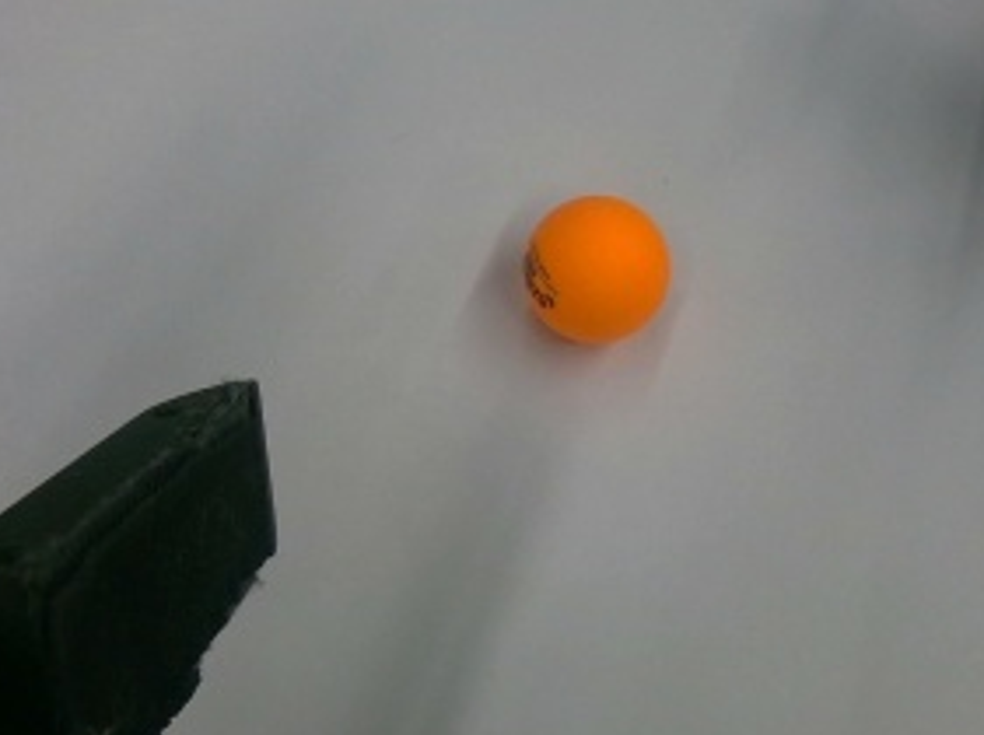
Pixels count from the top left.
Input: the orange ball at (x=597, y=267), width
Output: The orange ball at (x=597, y=267) is approximately 0.04 m in width.
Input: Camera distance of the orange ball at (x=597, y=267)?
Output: From the viewpoint of this photo, the orange ball at (x=597, y=267) is 0.20 m away.
